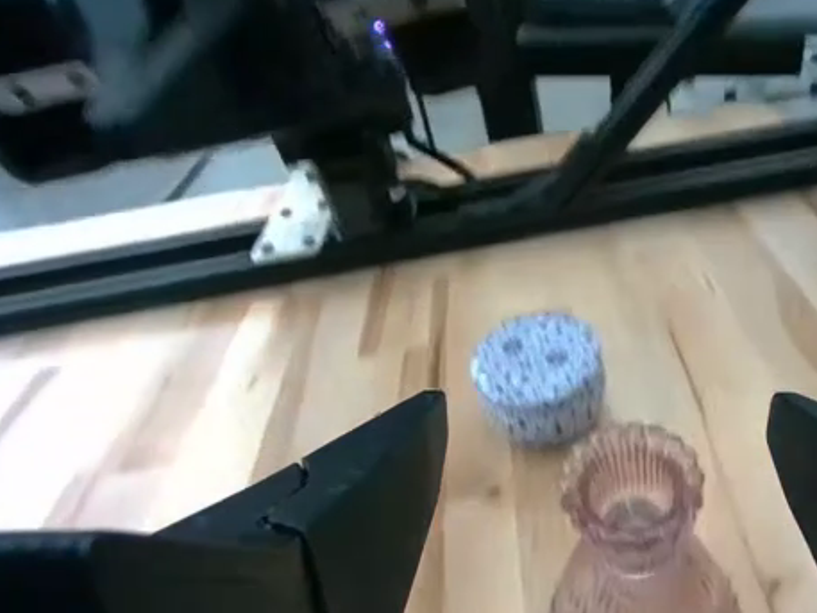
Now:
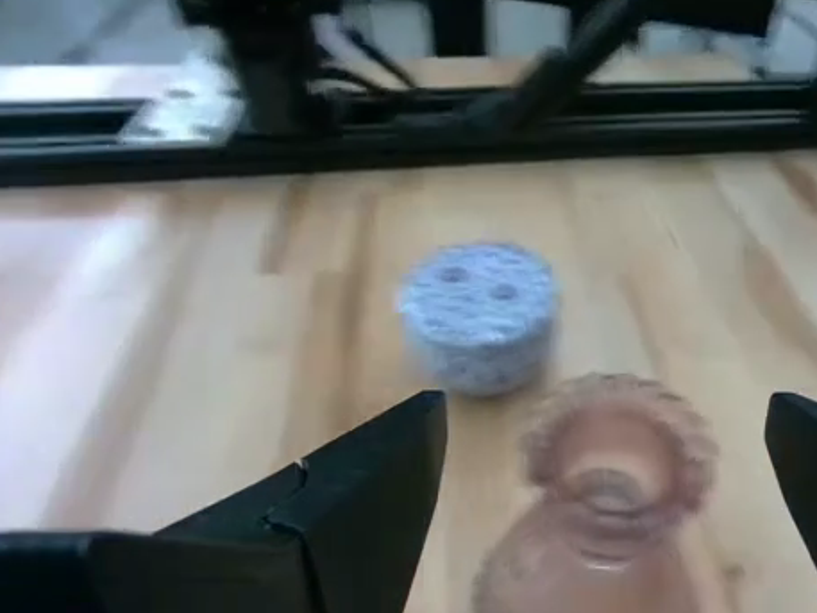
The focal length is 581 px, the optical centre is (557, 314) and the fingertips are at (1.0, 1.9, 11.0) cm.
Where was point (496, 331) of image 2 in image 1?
[548, 390]
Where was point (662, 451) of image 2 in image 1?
[668, 477]
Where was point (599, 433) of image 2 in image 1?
[621, 470]
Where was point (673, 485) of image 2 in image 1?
[676, 501]
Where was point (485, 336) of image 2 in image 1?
[540, 396]
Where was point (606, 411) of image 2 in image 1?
[624, 451]
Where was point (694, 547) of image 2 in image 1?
[733, 565]
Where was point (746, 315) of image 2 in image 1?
[782, 351]
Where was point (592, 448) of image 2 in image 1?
[617, 483]
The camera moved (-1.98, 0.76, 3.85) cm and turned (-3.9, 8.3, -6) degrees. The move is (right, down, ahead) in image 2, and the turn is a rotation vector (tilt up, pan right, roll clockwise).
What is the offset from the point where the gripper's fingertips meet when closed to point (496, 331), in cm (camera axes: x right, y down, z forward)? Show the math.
Same point in image 1: (548, 390)
Lens distortion: small
Corrected for the turn = (548, 390) rotated by (3.9, -8.3, 6) degrees = (458, 345)
Disparity in x = 458 - 496 = -38 px
Pixels from centre = 458 - 557 = -99 px
Depth = (focal length · move right - pixels from centre · move ahead) / disparity = (581 · (-1.98) - (-99) · 3.85) / (-38) = (-1150.38 - (-381.15)) / (-38) = -769.23 / (-38) = 20.2 cm
Right of the camera = (x - centre x) · depth / focal length = (496 - 557) · 20.2 / 581 = -2.1 cm
Down from the camera = (y - centre y) · depth / focal length = (331 - 314) · 20.2 / 581 = 0.6 cm
From the fingertips = (right, down, depth) - fingertips = (-2.1, 0.6, 20.2) - (1.0, 1.9, 11.0) = (-3.1, -1.3, 9.2) cm
If I closed now, would that point be between the fingertips? no
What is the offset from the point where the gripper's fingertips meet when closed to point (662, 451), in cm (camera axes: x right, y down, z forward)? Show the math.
Same point in image 1: (668, 477)
Lens distortion: small
Corrected for the turn = (668, 477) rotated by (3.9, -8.3, 6) degrees = (567, 439)
Disparity in x = 567 - 662 = -95 px
Pixels from centre = 567 - 557 = 10 px
Depth = (focal length · move right - pixels from centre · move ahead) / disparity = (581 · (-1.98) - 10 · 3.85) / (-95) = (-1150.38 - 38.5) / (-95) = -1188.88 / (-95) = 12.5 cm
Right of the camera = (x - centre x) · depth / focal length = (662 - 557) · 12.5 / 581 = 2.3 cm
Down from the camera = (y - centre y) · depth / focal length = (451 - 314) · 12.5 / 581 = 2.9 cm
From the fingertips = (right, down, depth) - fingertips = (2.3, 2.9, 12.5) - (1.0, 1.9, 11.0) = (1.3, 1.0, 1.5) cm
If I closed now, would that point be between the fingertips? maybe
